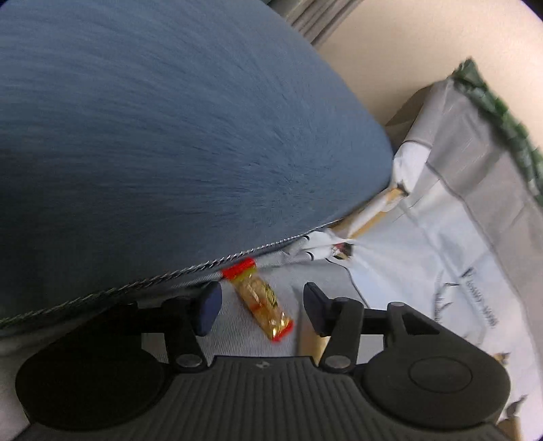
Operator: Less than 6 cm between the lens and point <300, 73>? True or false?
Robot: False.
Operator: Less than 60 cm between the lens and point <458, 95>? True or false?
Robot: True.
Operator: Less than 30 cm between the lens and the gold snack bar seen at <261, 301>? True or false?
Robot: True.
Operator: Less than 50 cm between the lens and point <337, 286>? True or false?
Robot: True.
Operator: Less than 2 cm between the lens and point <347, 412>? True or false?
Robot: False.
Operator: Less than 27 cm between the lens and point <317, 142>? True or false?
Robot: True.
